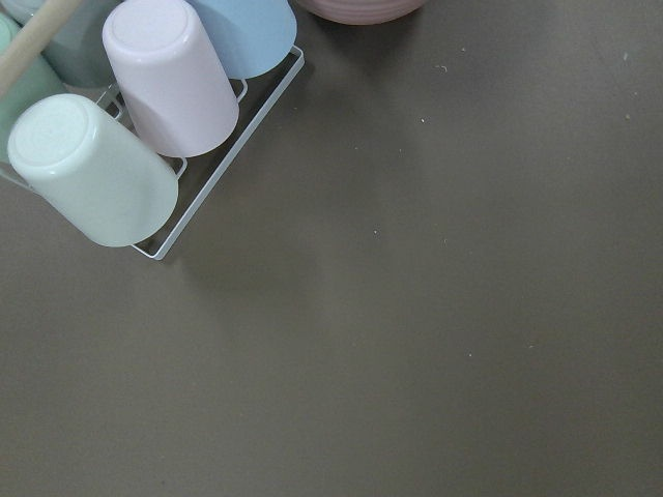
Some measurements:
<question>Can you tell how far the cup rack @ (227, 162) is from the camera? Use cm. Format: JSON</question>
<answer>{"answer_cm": 41.7}</answer>
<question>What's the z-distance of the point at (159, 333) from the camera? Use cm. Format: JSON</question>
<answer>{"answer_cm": 39.8}</answer>
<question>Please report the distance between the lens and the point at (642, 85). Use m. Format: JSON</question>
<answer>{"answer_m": 0.427}</answer>
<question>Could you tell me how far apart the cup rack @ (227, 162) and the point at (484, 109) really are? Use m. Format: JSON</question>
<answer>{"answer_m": 0.230}</answer>
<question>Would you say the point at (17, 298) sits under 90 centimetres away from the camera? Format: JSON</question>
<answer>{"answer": true}</answer>
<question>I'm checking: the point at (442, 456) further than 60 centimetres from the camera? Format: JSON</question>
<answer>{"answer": false}</answer>
